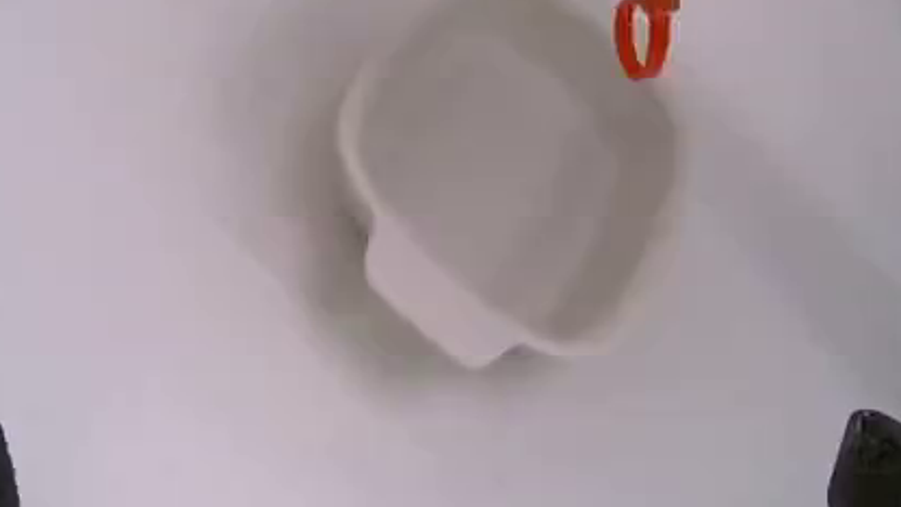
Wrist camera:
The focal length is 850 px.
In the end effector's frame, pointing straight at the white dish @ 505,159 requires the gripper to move down.
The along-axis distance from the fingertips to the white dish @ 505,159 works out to 29 cm.
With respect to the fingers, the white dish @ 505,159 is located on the right.
